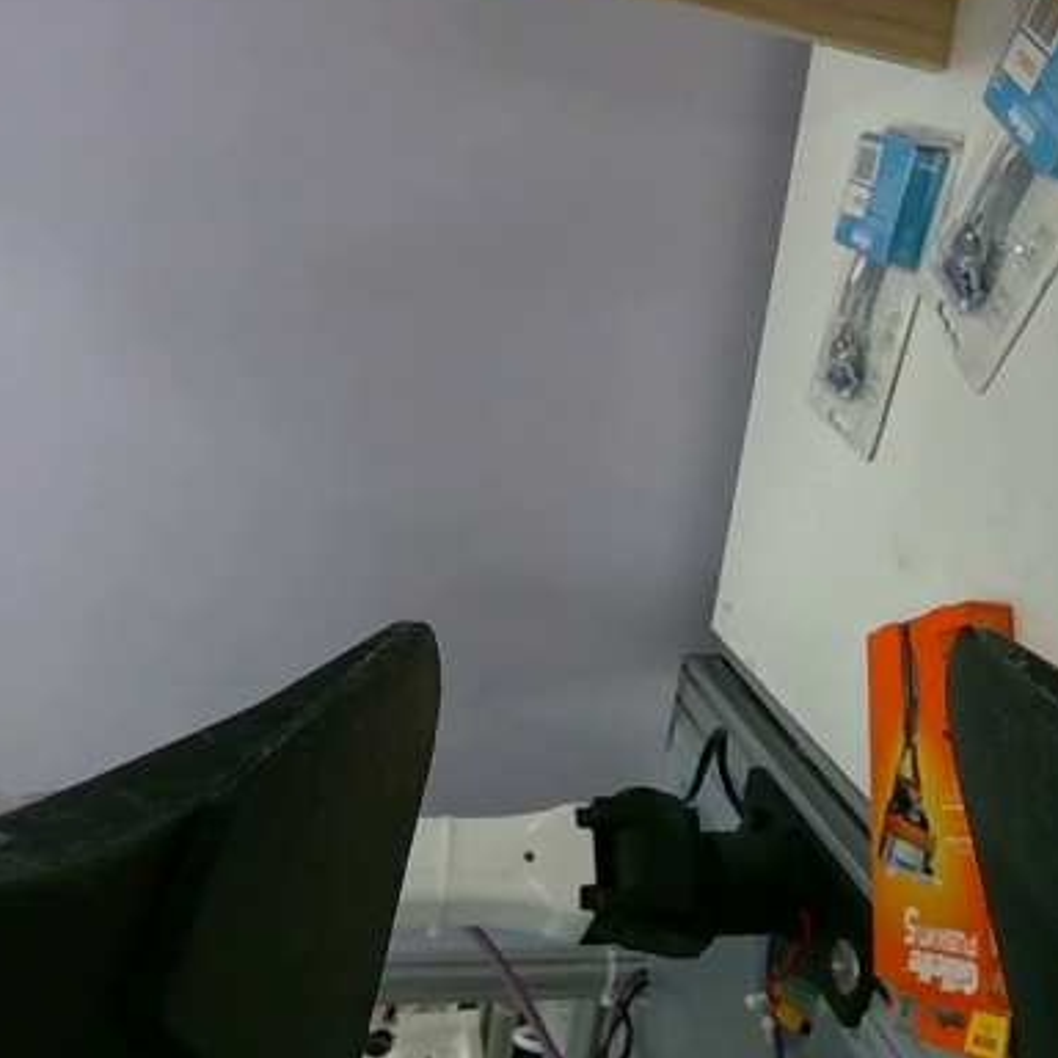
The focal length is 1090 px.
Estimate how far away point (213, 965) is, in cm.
8.0
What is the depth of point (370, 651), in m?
0.125
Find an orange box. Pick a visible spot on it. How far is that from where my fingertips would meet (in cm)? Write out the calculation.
Where the fingertips would meet: pixel (673, 620), depth ≈ 14.9 cm
Orange box: pixel (935, 957), depth ≈ 49.6 cm
Ahead = object depth - fingertip depth = 49.6 - 14.9 = 34.7 cm
Right of the fingertips ≈ 11.4 cm
Down from the fingertips ≈ 19.9 cm
Distance = sqrt(ahead^2 + right^2 + down^2) = sqrt(34.7^2 + 11.4^2 + 19.9^2) = 41.6 cm
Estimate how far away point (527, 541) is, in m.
0.890
